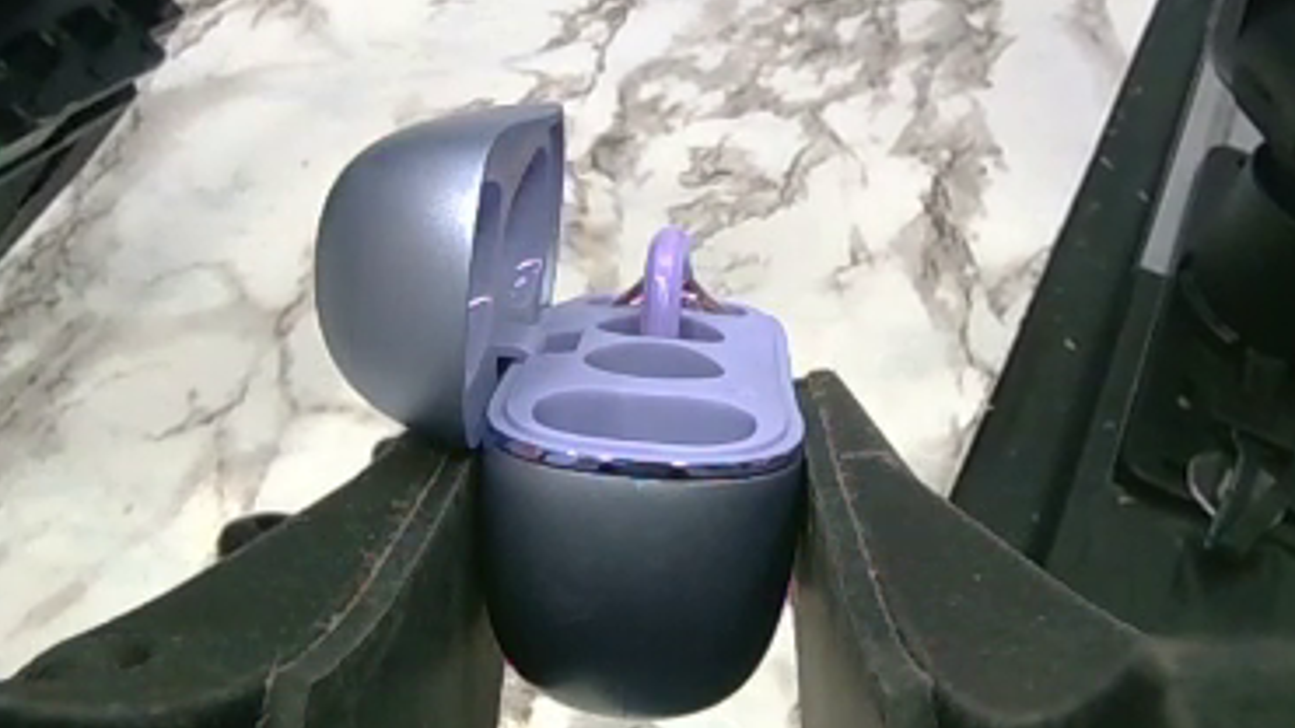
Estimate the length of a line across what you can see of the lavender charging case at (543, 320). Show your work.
Physical span ≈ 5.3 cm
Endpoints: (428, 124), (751, 673)
Apparent span = √((751 − 428)² + (673 − 124)²) = 637 px
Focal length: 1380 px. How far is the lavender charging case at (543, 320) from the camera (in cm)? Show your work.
Depth = focal length × physical span ÷ apparent span = 1380 × 5.3 ÷ 637 = 11.5 cm
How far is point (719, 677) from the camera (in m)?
0.112
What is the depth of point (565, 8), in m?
0.559
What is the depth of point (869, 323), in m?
0.452
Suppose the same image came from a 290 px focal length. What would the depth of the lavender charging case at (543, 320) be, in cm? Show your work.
Depth = focal length × physical span ÷ apparent span = 290 × 5.3 ÷ 637 = 2.4 cm
